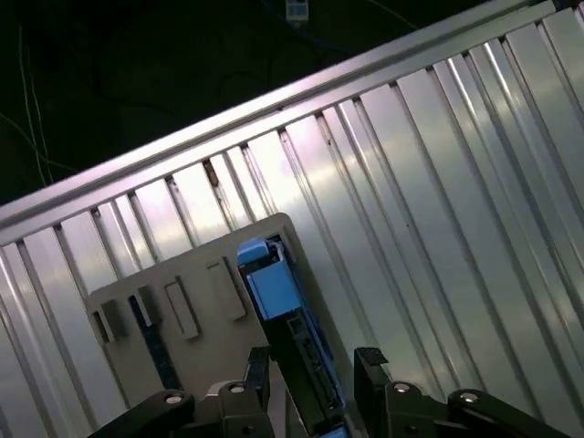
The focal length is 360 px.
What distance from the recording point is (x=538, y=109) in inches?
14.08

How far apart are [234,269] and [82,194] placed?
17.3cm

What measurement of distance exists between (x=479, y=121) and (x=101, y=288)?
1.327ft

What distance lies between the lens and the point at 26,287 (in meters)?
0.35

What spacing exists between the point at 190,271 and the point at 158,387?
11.4 cm

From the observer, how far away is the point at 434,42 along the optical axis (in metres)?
0.36

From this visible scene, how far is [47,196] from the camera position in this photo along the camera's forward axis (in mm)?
353

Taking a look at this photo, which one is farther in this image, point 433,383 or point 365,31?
point 365,31

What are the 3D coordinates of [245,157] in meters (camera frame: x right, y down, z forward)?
(-0.044, -0.065, 0.358)

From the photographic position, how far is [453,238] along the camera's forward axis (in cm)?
35.4

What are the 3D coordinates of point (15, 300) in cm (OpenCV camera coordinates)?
(-26.9, 7.6, 35.1)

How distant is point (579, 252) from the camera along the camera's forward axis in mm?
353

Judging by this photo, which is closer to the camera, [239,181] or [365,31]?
[239,181]

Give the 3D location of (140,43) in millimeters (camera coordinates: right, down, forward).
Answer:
(-500, -600, 1197)

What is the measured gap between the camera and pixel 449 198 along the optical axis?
35.6 cm

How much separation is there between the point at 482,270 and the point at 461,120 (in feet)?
0.49

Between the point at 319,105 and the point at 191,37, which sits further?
the point at 191,37

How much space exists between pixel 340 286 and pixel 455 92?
0.22 m

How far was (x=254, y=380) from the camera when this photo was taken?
4.96 inches

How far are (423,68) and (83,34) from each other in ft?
4.17

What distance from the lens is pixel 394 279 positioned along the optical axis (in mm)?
353
